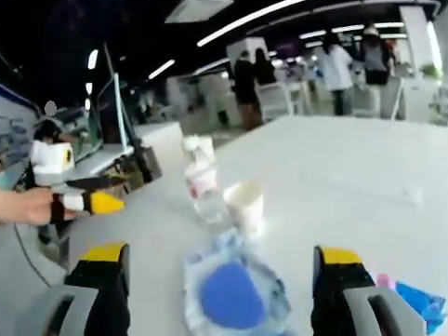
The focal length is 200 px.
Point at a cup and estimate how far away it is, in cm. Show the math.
Location: (243, 198)
Edges: (228, 209), (262, 209)
Apparent size = 262 − 228 = 34 px
Actual size ≈ 5.4 cm
Distance = focal length × actual size ÷ apparent size = 200 × 5.4 ÷ 34 = 31.8 cm
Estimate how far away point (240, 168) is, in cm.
60.4
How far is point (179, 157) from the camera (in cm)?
217.5
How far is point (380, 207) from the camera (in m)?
0.269
